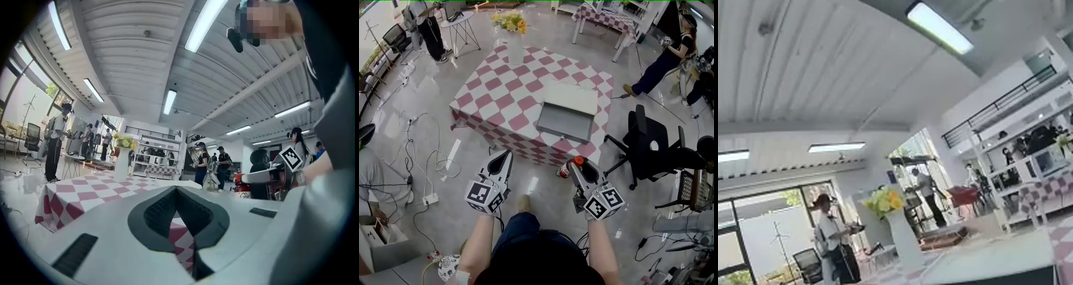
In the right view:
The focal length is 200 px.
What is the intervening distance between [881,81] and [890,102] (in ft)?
2.190

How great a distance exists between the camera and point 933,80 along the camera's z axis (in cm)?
365.4

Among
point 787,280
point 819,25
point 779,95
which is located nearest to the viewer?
point 819,25

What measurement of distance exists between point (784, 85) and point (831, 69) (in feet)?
2.045

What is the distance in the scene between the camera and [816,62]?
7.412 ft

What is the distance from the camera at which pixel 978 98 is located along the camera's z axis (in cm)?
860.7

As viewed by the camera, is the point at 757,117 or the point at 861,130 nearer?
the point at 757,117

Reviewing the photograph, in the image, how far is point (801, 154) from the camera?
12.968 ft

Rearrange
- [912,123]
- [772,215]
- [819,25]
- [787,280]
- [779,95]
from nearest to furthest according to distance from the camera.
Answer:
[819,25], [779,95], [787,280], [772,215], [912,123]

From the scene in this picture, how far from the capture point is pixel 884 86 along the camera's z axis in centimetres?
329.5

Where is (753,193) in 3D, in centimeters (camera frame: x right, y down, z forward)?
(-322.8, 102.1, 365.0)

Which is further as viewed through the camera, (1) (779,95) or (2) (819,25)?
(1) (779,95)

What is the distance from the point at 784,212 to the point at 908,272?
4.346m

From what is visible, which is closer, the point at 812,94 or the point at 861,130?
the point at 812,94

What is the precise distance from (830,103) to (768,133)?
1.061 meters

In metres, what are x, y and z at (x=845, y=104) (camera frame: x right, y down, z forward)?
(-0.805, -0.648, 3.272)

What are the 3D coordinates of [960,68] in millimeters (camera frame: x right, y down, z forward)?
(1166, -1345, 3580)

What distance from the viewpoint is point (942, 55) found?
3018 millimetres

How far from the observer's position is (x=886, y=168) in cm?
542.2

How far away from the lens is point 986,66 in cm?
386.4

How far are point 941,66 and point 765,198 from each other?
4.531 metres

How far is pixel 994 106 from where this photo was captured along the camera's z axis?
27.315 ft

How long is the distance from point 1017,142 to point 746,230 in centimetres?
670.6
